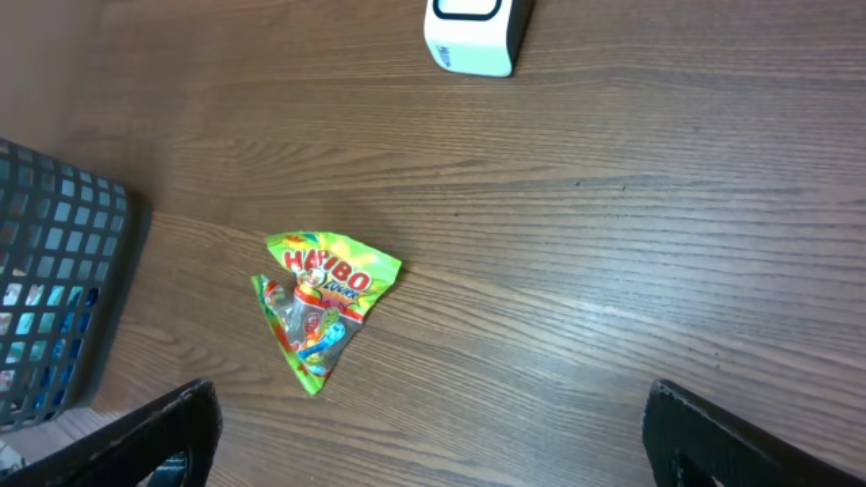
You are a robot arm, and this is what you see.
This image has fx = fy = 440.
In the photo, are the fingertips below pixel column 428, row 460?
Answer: No.
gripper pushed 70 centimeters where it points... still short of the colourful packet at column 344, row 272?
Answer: No.
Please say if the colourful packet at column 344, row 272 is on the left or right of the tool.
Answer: For the colourful packet at column 344, row 272, it's left.
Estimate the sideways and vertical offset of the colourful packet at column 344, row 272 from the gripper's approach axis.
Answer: Go 8.8 centimeters left and 14.2 centimeters down.
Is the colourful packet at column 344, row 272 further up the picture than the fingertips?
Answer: Yes.
